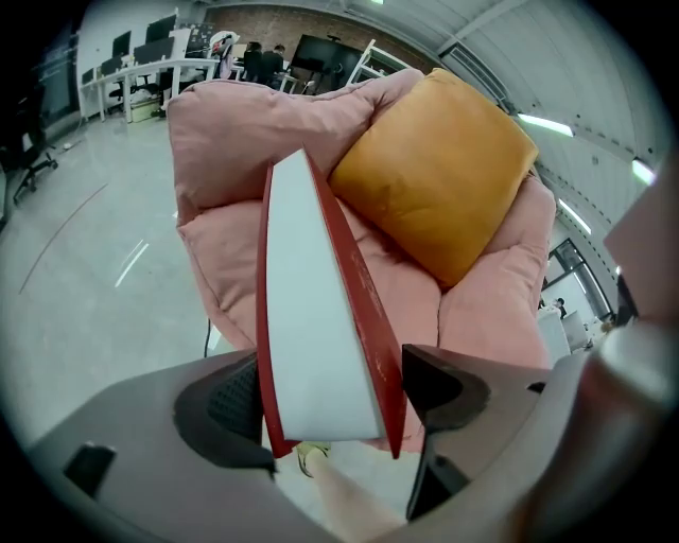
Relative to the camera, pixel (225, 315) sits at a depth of 16.5 cm.
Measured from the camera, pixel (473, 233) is 25.0 cm away.
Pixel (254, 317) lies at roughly 17.2 cm from the camera.
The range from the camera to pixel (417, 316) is 27.1 cm.
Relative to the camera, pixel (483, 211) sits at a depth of 23.6 cm.
